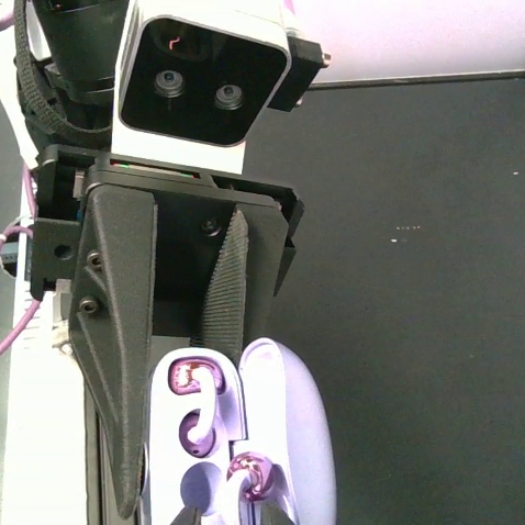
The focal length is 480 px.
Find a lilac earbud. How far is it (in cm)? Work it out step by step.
Location: (252, 464)
Edges: (237, 456), (268, 491)
Apparent span = √((268 - 237)² + (491 - 456)²) = 47 px
Physical span ≈ 1.2 cm
Depth = focal length · physical span / apparent span = 480 · 1.2 / 47 = 12.3 cm
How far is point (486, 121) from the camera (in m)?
0.694
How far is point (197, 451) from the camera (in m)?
0.130
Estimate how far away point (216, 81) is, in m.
0.139
